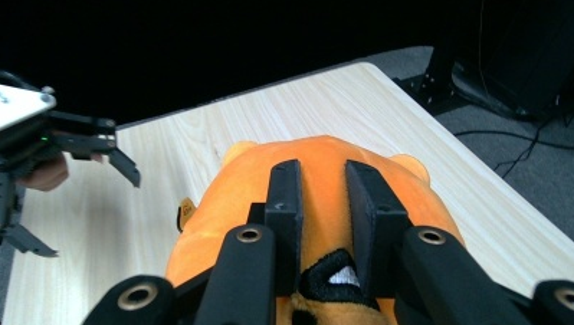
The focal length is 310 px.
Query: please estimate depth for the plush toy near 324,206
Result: 9.2 cm.
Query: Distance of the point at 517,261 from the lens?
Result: 34.0 cm.
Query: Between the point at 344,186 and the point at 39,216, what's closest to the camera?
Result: The point at 344,186.
